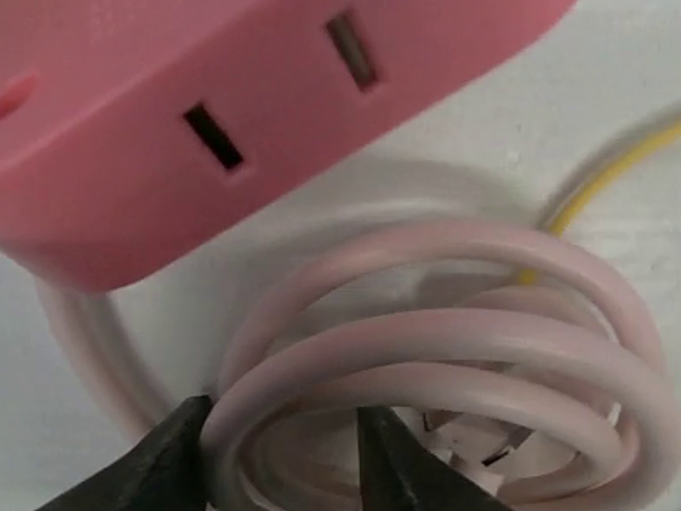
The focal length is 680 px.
Q1. Let me know the depth of the spot at pixel column 485, row 106.
A1. 13.5 cm

Q2. Depth to the spot at pixel column 26, row 152, please.
A2. 7.1 cm

Q3. Could you estimate how far the spot at pixel column 285, row 162 is from the camera?
A3. 8.3 cm

